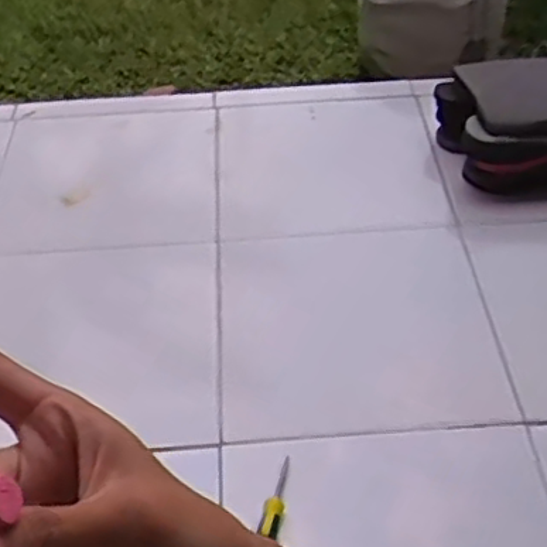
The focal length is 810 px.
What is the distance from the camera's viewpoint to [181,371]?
139.0 cm

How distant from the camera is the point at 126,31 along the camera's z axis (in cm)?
214.0

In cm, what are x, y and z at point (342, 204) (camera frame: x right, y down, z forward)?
(12.6, -12.6, 148.2)

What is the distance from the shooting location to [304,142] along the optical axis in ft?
4.81

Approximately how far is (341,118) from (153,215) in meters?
0.42

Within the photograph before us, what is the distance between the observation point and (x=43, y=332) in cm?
135.4

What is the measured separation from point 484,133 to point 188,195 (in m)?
0.59

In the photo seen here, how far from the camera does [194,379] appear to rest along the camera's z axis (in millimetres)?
1398

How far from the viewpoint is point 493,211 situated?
128.0cm

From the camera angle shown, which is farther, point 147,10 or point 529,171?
point 147,10

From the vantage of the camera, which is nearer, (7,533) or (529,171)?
(7,533)

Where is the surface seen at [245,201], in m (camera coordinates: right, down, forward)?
(-0.052, -0.132, 1.493)

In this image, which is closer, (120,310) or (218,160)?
(120,310)

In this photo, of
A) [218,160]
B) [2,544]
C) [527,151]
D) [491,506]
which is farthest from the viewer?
[218,160]

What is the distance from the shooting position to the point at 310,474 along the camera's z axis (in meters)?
1.01

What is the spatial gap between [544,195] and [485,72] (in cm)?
22.0

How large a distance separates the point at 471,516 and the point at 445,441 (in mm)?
111

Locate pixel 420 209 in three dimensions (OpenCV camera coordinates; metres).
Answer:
(0.264, -0.114, 1.456)

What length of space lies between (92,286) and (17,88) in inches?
36.94

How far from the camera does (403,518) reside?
1036 millimetres

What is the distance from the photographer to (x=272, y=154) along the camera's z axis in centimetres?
146.4

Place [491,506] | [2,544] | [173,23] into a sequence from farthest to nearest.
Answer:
[173,23]
[491,506]
[2,544]

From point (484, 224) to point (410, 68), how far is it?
83.4 centimetres
